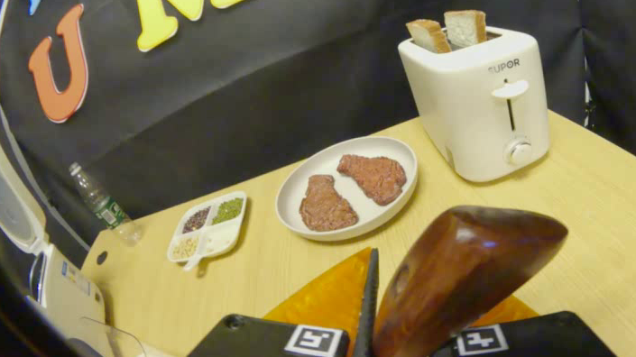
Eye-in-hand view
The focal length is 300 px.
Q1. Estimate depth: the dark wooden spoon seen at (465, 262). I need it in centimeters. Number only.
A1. 5.1

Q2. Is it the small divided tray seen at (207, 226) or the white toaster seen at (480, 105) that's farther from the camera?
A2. small divided tray

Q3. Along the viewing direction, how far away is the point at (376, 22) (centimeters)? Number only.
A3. 49.6

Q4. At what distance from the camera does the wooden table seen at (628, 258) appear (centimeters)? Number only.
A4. 12.4

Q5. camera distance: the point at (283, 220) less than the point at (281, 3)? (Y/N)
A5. Y.

